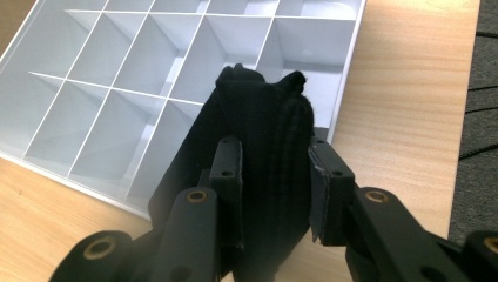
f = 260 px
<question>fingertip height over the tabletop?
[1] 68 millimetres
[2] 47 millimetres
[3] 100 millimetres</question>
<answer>[3]</answer>
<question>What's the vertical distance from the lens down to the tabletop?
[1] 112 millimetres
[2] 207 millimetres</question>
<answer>[2]</answer>
